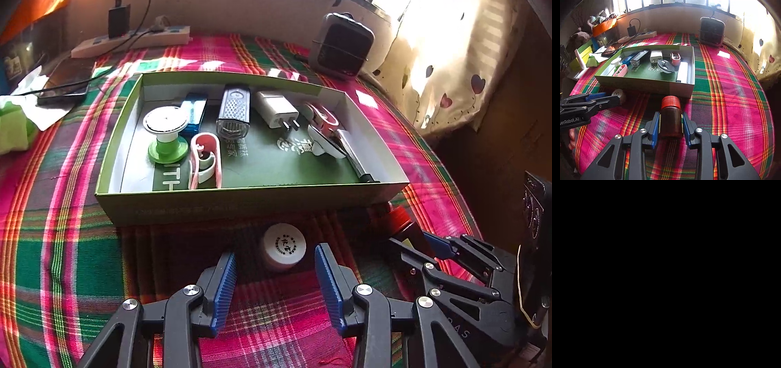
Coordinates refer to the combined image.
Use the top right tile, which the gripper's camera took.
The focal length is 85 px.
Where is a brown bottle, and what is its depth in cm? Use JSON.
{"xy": [671, 121], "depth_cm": 9.4}
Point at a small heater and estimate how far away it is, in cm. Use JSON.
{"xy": [712, 31], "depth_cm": 25.2}
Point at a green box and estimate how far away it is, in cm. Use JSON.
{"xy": [642, 84], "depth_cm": 14.2}
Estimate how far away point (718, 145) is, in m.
0.06
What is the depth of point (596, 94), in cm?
12.3
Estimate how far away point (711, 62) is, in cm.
21.9
